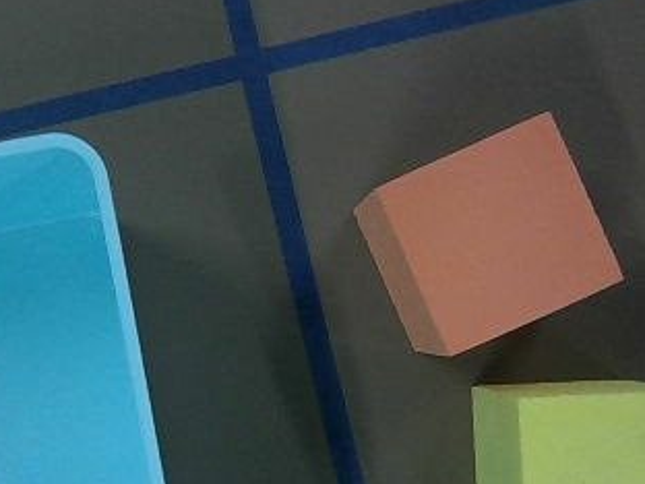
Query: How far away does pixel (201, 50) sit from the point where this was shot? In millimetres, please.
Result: 374 mm.
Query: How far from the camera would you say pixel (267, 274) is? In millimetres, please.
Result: 370 mm.
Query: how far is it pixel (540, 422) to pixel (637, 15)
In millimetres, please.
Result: 170 mm.
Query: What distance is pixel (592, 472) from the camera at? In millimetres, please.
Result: 320 mm.
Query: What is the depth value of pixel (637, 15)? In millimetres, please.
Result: 393 mm.
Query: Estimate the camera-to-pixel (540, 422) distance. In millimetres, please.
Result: 320 mm.
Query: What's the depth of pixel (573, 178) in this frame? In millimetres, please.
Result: 328 mm.
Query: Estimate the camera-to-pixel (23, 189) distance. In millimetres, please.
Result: 304 mm.
